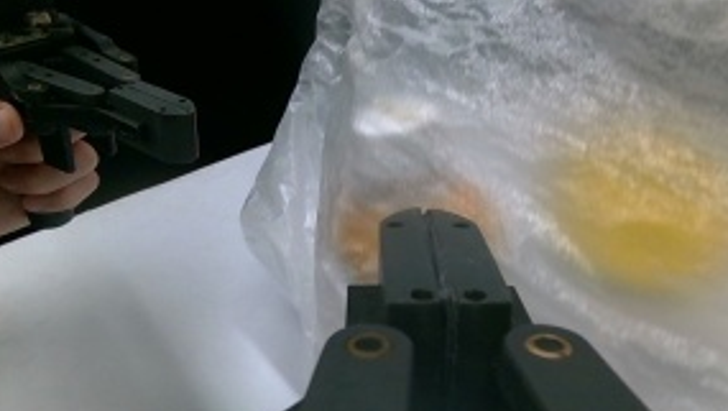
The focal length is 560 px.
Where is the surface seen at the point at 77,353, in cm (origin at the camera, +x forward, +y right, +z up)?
(36.8, -19.0, -9.9)

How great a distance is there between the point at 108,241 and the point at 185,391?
0.717 ft

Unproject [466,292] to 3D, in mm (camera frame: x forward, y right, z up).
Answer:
(82, 15, -13)

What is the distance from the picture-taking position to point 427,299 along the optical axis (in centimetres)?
8.1

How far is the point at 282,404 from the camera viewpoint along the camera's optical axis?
299mm

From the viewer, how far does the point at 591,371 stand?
0.063 metres

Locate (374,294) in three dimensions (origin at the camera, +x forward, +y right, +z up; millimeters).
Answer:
(87, 2, -14)

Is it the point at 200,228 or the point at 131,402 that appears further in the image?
the point at 200,228

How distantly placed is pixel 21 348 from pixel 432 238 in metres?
0.387

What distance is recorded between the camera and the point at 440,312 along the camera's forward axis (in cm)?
8.0

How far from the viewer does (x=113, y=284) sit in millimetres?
429

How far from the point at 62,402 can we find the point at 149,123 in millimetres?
204

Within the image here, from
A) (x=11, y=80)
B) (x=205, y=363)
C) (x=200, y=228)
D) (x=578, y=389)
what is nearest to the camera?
(x=578, y=389)

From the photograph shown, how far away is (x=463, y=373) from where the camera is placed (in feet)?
0.258

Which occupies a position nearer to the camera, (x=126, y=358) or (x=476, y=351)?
(x=476, y=351)

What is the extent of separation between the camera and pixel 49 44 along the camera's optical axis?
0.875 feet

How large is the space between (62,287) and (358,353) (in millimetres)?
440

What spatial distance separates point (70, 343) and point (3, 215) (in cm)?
11.4

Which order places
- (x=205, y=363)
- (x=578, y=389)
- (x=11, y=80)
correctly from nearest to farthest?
(x=578, y=389), (x=11, y=80), (x=205, y=363)

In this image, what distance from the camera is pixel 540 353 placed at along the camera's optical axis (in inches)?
2.62

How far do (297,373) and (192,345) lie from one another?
0.080 m

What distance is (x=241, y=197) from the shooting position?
0.511 m

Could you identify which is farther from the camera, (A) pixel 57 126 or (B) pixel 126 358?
(B) pixel 126 358
